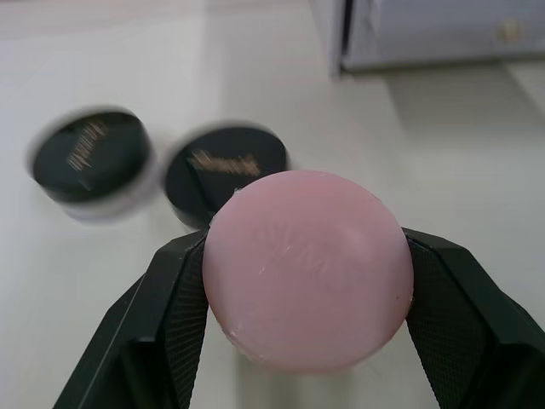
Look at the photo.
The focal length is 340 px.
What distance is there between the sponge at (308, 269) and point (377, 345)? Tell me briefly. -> My estimate is 0.9 in.
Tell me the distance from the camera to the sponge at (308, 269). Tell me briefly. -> I'd say 3.2 in.
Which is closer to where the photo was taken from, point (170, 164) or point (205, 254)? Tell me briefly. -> Point (205, 254) is closest.
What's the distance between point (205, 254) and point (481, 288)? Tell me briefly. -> Around 2.5 in, point to point.
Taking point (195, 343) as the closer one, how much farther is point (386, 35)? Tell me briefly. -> Close to 4.2 in.
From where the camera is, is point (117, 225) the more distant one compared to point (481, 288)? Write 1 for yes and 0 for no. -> 1
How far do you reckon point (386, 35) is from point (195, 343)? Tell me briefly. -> Looks like 7.3 in.
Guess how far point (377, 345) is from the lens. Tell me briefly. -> 3.1 in or so.
